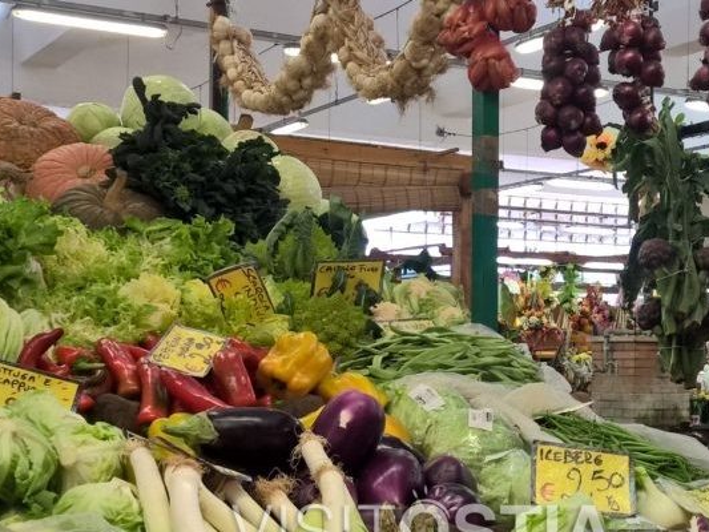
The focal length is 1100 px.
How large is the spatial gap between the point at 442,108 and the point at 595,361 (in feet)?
41.6

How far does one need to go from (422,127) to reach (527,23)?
16.5 meters

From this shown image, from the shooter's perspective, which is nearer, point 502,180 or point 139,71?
point 139,71

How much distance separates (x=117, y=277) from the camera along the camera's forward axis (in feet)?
9.72

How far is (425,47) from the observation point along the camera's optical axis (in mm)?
3391

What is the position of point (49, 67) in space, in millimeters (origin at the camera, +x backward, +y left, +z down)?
(-16603, 4500, -2945)

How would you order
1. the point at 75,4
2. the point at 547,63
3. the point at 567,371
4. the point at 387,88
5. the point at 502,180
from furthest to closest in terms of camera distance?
the point at 502,180
the point at 75,4
the point at 567,371
the point at 547,63
the point at 387,88

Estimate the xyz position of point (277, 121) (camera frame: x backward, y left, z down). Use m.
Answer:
(-18.79, 1.30, -2.45)

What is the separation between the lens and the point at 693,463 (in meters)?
2.67

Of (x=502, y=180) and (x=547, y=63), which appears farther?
(x=502, y=180)

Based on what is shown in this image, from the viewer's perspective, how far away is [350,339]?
299cm

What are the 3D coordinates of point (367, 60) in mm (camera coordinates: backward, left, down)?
(-3754, -46, -700)

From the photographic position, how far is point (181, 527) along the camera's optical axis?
173cm

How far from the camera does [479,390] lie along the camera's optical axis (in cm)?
270

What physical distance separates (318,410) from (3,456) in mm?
802

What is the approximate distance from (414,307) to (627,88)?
1.41 meters

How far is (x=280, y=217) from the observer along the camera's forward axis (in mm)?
3863

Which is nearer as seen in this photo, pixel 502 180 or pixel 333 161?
pixel 333 161

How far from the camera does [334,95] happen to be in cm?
1810

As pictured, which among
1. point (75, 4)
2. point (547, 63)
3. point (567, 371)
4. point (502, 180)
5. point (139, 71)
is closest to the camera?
point (547, 63)

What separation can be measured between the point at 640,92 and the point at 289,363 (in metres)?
2.56

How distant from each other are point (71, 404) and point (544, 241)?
2641 centimetres

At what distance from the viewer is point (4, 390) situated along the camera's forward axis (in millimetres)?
2236
